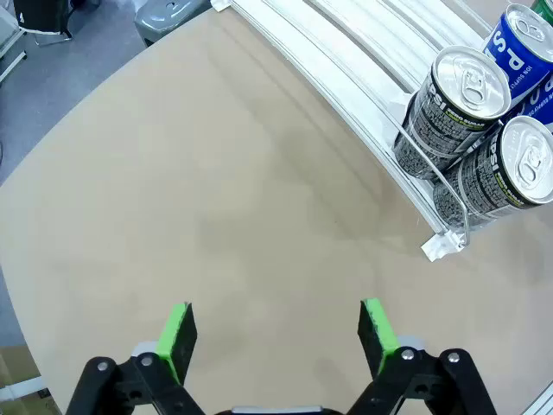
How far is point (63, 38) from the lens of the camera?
1465 mm

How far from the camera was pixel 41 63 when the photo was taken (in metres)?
1.484

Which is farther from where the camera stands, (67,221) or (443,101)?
(67,221)

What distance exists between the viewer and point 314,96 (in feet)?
0.938

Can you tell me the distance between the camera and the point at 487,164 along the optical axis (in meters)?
0.151

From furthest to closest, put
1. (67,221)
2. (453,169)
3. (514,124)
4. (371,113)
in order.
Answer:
(67,221) > (371,113) > (453,169) > (514,124)

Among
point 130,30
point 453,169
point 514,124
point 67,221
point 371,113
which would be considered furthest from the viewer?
point 130,30

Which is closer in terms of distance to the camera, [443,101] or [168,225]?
[443,101]

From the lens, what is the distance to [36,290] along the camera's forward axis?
0.936 ft

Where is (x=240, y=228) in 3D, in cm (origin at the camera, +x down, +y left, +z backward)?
(1.6, 3.3, -27.2)

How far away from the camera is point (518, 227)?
0.790ft

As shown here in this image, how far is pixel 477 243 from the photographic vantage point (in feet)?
0.803

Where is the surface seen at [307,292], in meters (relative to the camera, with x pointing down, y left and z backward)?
(0.069, -0.024, -0.256)

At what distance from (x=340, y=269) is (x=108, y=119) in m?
0.296

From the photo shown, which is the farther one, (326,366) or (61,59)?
(61,59)

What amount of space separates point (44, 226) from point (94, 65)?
158.1cm

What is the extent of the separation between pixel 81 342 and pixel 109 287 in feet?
0.258

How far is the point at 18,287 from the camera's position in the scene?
28.9cm

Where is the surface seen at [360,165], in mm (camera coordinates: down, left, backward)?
(-40, -74, -269)

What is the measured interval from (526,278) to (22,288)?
570mm

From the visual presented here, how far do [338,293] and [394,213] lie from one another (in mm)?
84

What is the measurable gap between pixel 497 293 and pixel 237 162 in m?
0.276

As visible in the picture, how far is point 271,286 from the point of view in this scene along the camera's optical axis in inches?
10.23
